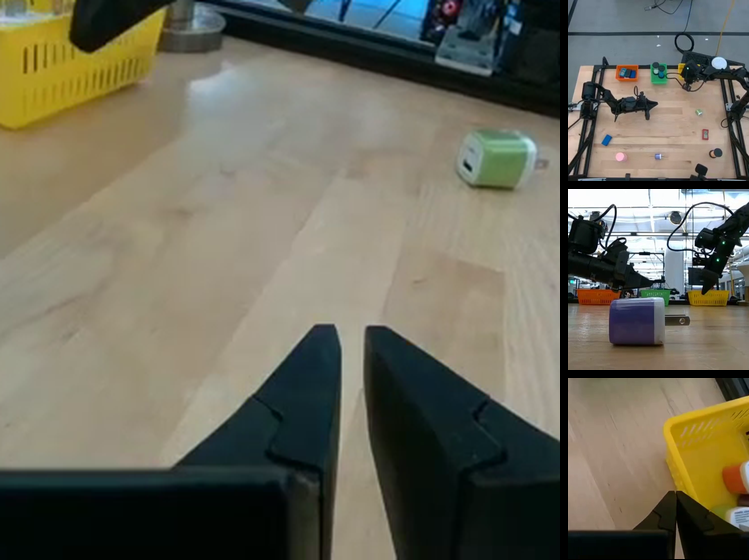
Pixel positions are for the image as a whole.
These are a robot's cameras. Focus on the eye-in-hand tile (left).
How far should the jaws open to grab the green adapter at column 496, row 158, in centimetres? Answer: 3.3 cm.
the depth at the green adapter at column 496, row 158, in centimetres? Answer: 33.2 cm.
